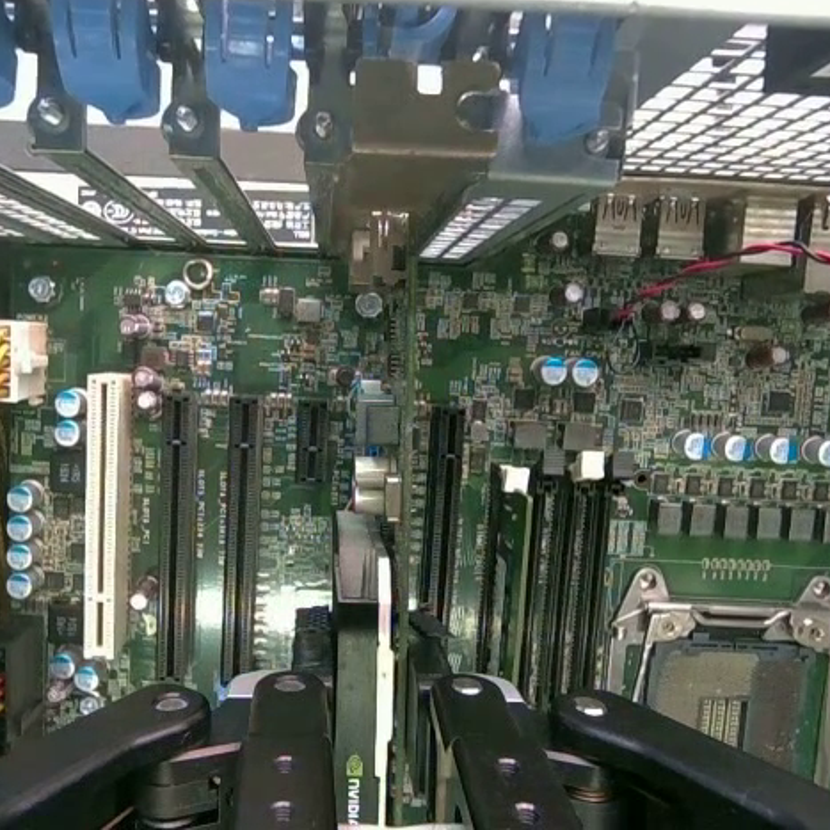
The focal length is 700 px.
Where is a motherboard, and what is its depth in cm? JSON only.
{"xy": [654, 386], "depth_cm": 21.5}
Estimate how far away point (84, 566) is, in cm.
21.0
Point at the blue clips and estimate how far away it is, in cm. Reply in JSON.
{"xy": [247, 57], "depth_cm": 9.0}
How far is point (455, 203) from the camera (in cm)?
12.4
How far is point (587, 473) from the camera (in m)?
0.198
